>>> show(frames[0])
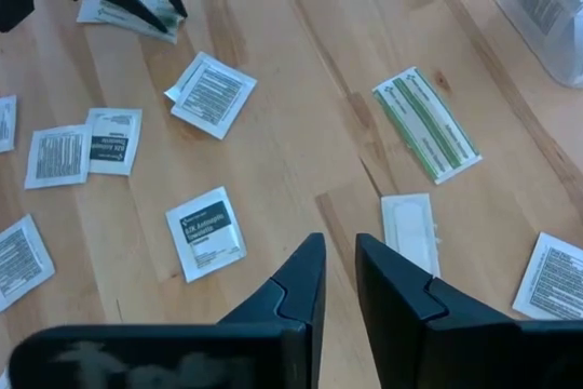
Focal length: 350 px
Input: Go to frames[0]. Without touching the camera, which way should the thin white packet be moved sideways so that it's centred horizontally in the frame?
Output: right
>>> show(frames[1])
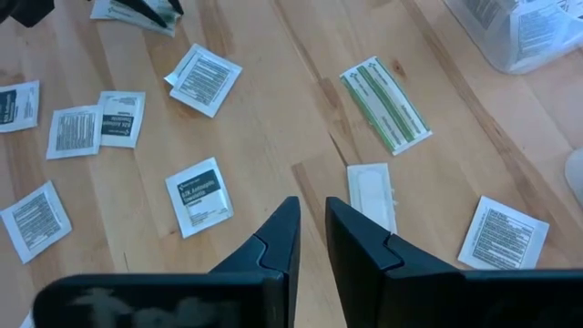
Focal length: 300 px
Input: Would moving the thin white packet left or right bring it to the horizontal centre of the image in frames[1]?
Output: right
